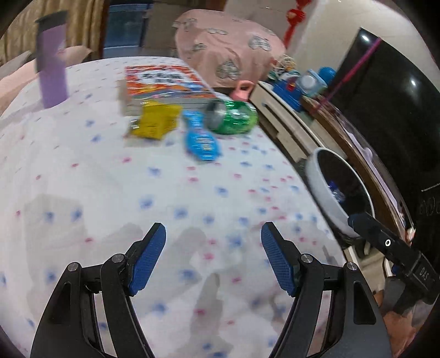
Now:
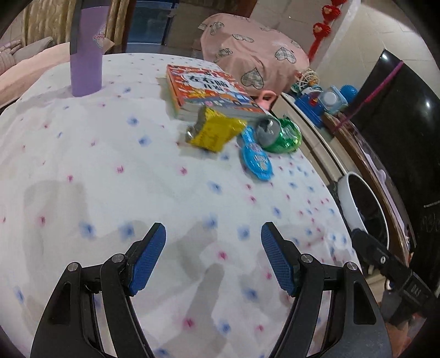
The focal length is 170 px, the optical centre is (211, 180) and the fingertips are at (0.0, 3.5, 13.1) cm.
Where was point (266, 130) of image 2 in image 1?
[214, 113]
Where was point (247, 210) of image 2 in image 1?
[186, 190]
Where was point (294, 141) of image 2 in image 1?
[247, 121]
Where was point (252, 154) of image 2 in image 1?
[196, 137]
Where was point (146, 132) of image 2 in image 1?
[99, 131]
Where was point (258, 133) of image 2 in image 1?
[208, 118]
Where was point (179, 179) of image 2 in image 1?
[121, 168]
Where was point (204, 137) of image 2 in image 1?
[143, 126]
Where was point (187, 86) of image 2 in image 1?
[139, 84]
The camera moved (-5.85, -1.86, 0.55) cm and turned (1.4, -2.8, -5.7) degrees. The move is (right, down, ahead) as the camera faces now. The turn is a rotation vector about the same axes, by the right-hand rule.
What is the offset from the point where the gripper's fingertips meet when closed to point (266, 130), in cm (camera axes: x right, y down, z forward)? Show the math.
Same point in image 1: (214, 113)
Lens distortion: too large to triangulate
Estimated depth ≈ 24.8 cm
Right of the camera ≈ 8.6 cm
Down from the camera ≈ -7.7 cm
From the fingertips = (right, down, depth) - fingertips = (8.6, -7.7, 24.8) - (0.0, 3.5, 13.1) = (8.6, -11.2, 11.7) cm
Between the fingers? no
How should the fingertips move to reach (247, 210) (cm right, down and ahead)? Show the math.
Same point in image 1: (186, 190)
Lens distortion: small
Corrected for the turn = (186, 190) rotated by (-1.4, 2.8, 5.7) degrees = (193, 192)
Shift in x = 193 - 247 = -54 px
Pixels from centre = 193 - 211 = -18 px
Depth = (focal length · move right - pixels from centre · move ahead) / shift = (170 · (-5.85) - (-18) · 0.55) / (-54) = (-994.5 - (-9.9)) / (-54) = -984.6 / (-54) = 18.2 cm
Right of the camera ≈ 4.0 cm
Down from the camera ≈ 3.3 cm
From the fingertips = (right, down, depth) - fingertips = (4.0, 3.3, 18.2) - (0.0, 3.5, 13.1) = (4.0, -0.2, 5.1) cm
Between the fingers? no
